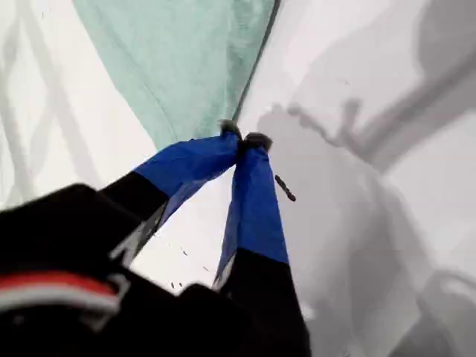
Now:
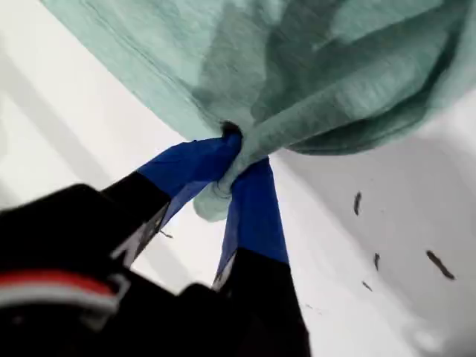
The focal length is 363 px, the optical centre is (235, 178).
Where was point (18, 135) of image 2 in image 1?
[25, 139]
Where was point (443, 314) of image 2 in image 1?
[306, 276]
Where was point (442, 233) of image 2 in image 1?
[290, 172]
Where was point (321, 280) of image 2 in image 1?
[210, 248]
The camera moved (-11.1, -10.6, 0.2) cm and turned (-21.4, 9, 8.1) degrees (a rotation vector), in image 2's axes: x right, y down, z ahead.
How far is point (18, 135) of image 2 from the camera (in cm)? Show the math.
In image 1: (25, 139)
Lens distortion: small
With the camera's turn undone = (25, 139) rotated by (21.4, -9, -8.1) degrees = (-105, 18)
Disparity in x = -105 - 18 = -123 px
Pixels from centre = -105 - 235 = -340 px
Depth = (focal length * move right - pixels from centre * move ahead) / disparity = (363 * (-11.1) - (-340) * 0.2) / (-123) = (-4029.3 - (-68)) / (-123) = -3961.3 / (-123) = 32.2 cm
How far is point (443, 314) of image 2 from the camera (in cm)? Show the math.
In image 1: (306, 276)
Lens distortion: small
With the camera's turn undone = (306, 276) rotated by (21.4, -9, -8.1) degrees = (250, 131)
Disparity in x = 250 - 443 = -193 px
Pixels from centre = 250 - 235 = 15 px
Depth = (focal length * move right - pixels from centre * move ahead) / disparity = (363 * (-11.1) - 15 * 0.2) / (-193) = (-4029.3 - 3) / (-193) = -4032.3 / (-193) = 20.9 cm
